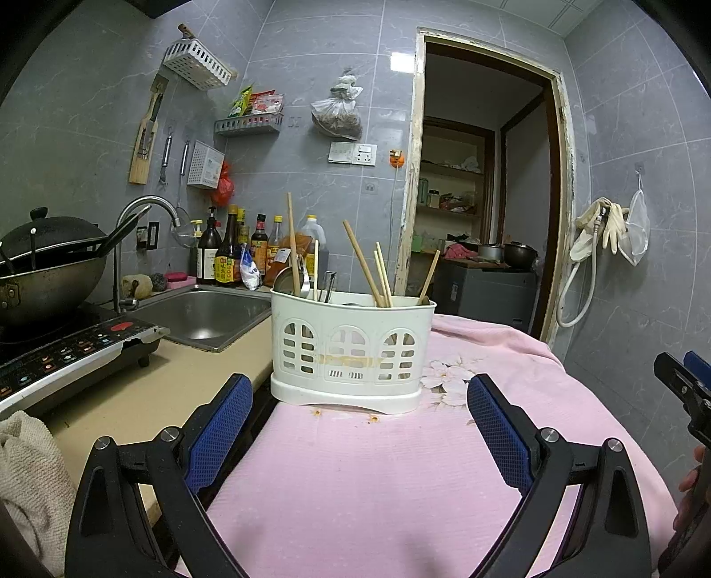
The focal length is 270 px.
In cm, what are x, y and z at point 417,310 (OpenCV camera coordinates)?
(6.2, 1.0, 27.8)

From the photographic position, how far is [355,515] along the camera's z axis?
15.1 cm

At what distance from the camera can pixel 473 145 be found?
203.3cm

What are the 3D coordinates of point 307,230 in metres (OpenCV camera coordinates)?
(-0.169, -0.239, 0.898)

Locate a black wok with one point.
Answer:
(45, 271)

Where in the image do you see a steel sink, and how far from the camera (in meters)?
(205,316), 0.755 meters

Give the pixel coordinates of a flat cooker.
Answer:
(67, 356)

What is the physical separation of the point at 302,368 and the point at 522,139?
2.108m

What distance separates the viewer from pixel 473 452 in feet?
0.734

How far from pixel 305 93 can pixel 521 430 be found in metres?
1.203

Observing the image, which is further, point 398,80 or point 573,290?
point 573,290

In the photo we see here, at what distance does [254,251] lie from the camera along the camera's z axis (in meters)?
0.927

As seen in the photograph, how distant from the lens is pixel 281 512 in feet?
0.476

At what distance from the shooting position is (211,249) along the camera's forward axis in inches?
30.97

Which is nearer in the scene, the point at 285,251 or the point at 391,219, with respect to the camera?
the point at 285,251

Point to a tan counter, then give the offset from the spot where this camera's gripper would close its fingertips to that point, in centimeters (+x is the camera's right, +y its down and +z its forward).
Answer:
(147, 400), offset (-23.5, 7.8, 9.3)

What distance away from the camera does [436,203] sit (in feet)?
7.034

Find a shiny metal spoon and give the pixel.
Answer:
[289,278]

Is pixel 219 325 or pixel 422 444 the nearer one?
pixel 422 444

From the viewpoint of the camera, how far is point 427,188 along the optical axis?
2.135 m

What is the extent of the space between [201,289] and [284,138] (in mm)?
641

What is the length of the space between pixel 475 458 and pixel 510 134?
7.682 feet
